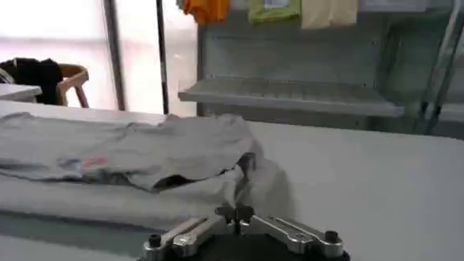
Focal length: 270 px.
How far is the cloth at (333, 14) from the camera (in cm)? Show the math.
Physical size ≈ 18.4 cm
Edge pixels: (302, 14), (356, 14)
Size in pixels = 356 - 302 = 54 px
Distance from the camera = focal length · physical size / size in pixels = 270 · 18.4 / 54 = 92.0 cm
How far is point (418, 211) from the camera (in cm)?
30.7
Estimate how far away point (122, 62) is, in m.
1.821
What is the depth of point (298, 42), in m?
1.326
